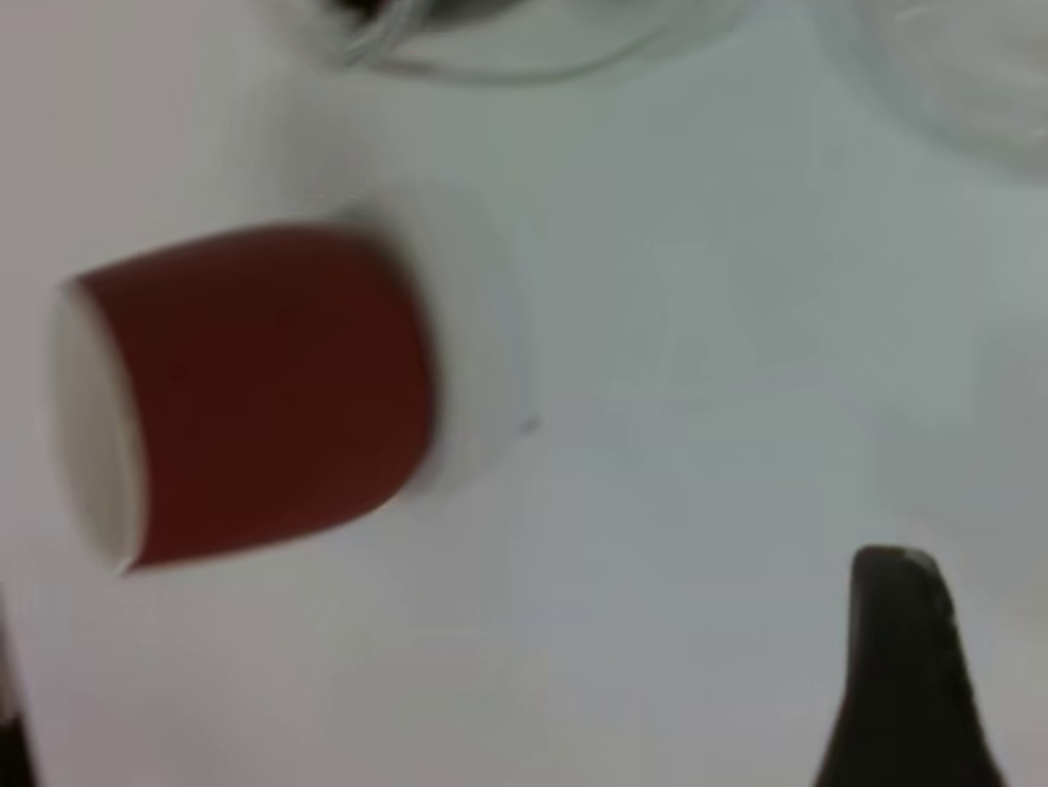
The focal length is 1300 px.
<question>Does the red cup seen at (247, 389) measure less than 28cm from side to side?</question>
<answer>Yep</answer>
